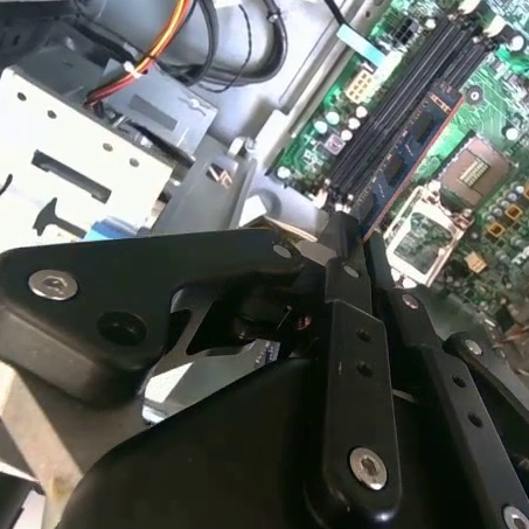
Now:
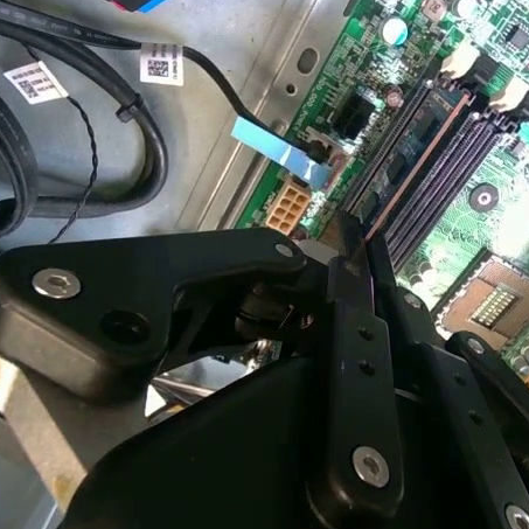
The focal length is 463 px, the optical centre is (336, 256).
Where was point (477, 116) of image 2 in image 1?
[475, 40]
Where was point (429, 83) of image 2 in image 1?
[450, 17]
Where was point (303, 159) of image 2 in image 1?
[375, 53]
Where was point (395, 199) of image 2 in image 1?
[420, 90]
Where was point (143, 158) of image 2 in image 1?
[269, 51]
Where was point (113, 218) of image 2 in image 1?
[247, 89]
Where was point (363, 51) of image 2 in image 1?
out of view
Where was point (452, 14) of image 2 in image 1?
out of view
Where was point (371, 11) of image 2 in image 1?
out of view
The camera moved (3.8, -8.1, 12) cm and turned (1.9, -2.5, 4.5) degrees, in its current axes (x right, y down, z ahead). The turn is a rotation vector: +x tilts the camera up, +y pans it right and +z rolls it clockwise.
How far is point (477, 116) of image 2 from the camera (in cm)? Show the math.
Same point in image 1: (475, 40)
Lens distortion: small
Corrected for the turn = (475, 40) rotated by (-1.9, 2.5, -4.5) degrees = (478, 45)
Shift in y = 45 - 116 = -71 px
Pixels from centre = 45 - 256 = -211 px
Depth = (focal length * move down - pixels from centre * move ahead) / shift = (463 * (-8.1) - (-211) * 12) / (-71) = (-3750.3 - (-2532)) / (-71) = -1218.3 / (-71) = 17.2 cm
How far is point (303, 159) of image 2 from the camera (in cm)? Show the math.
Same point in image 1: (375, 53)
Lens distortion: small
Corrected for the turn = (375, 53) rotated by (-1.9, 2.5, -4.5) degrees = (379, 67)
Shift in y = 67 - 159 = -92 px
Pixels from centre = 67 - 256 = -189 px
Depth = (focal length * move down - pixels from centre * move ahead) / shift = (463 * (-8.1) - (-189) * 12) / (-92) = (-3750.3 - (-2268)) / (-92) = -1482.3 / (-92) = 16.1 cm
